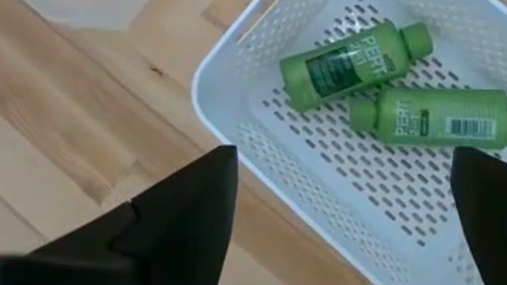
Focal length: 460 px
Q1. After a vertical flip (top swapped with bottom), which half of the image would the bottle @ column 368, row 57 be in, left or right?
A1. Right.

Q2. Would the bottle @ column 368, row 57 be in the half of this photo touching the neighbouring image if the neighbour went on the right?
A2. Yes.

